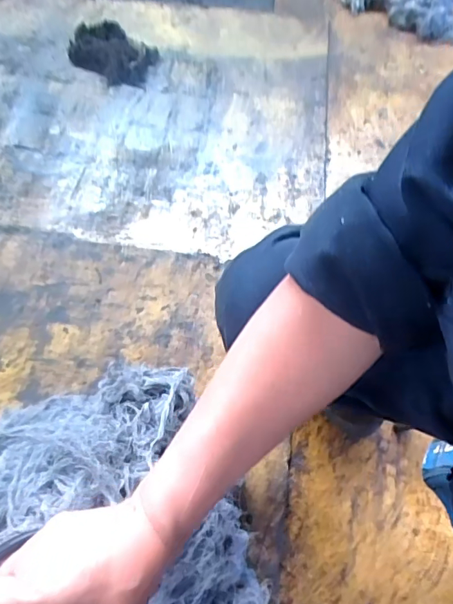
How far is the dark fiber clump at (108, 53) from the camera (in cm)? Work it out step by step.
Endpoints: (75, 32), (146, 72)
Physical span ≈ 24.6 cm
Span in pixels = sqrt((146 - 75)^2 + (72 - 32)^2) = 81 px
Focal length ≈ 450 px
Distance = focal length * physical span / span in pixels = 450 * 24.6 / 81 = 136.7 cm
